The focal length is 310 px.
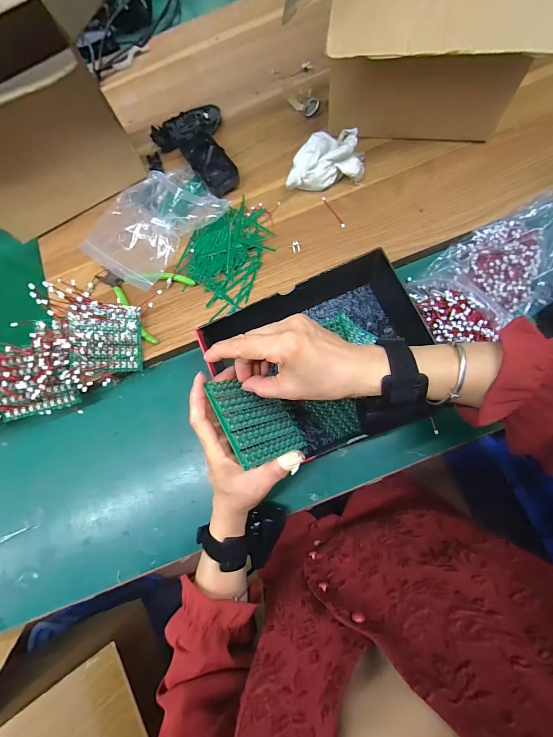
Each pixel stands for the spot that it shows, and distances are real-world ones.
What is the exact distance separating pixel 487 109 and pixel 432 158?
73mm

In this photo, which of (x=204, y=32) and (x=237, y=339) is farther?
(x=204, y=32)

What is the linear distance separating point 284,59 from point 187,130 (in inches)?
8.08

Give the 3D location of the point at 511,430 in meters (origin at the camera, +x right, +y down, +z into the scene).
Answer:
(0.207, 0.055, 0.276)

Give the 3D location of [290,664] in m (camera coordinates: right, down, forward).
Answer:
(0.011, 0.224, 0.238)

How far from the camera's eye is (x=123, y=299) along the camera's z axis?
17.75 inches

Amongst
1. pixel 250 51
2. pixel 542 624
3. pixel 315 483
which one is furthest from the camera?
pixel 250 51

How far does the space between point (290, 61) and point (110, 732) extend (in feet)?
3.429

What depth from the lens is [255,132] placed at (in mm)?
495

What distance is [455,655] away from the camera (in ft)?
0.596

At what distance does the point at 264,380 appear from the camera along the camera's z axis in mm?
282

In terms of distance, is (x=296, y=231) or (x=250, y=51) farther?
(x=250, y=51)

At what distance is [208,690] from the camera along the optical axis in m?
0.286

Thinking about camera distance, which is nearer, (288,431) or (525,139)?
(288,431)

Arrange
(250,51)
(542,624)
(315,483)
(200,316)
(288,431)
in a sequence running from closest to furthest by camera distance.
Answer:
(542,624) → (288,431) → (315,483) → (200,316) → (250,51)

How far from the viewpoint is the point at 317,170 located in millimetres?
432

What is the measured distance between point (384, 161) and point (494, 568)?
0.499 m

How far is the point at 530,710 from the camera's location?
151 mm

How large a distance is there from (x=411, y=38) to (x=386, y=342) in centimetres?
31.7

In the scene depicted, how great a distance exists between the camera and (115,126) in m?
0.424

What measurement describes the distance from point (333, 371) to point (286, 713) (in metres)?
0.237

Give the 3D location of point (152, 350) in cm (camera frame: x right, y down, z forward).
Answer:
(-17.1, -2.4, 43.1)

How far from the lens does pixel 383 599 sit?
24.7 centimetres
